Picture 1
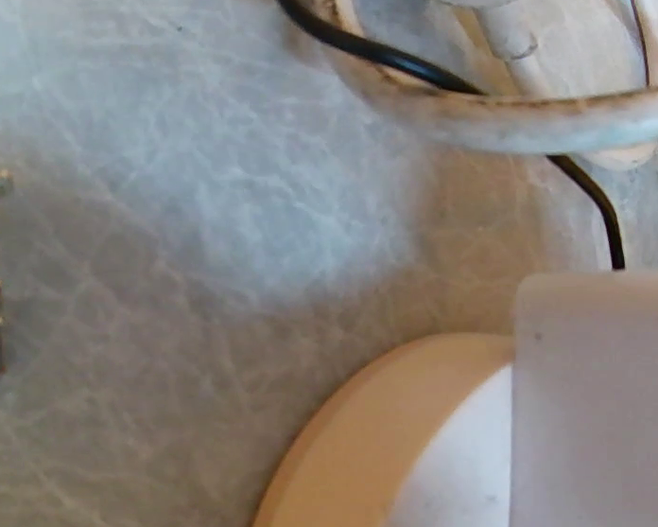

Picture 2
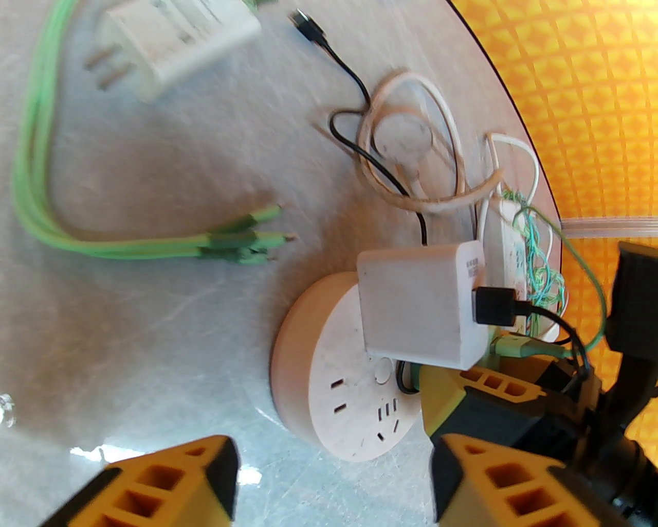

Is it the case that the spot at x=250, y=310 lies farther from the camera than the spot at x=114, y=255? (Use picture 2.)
yes
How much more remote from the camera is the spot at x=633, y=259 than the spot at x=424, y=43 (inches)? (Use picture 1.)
Around 1.9 inches deeper.
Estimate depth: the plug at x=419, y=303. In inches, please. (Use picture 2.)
The plug at x=419, y=303 sits about 5.0 inches away.
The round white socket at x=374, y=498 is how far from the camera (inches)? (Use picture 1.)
I'd say 3.2 inches.
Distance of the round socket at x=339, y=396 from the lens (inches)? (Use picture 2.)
Around 5.7 inches.
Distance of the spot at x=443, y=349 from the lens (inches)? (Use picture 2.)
4.8 inches or so.
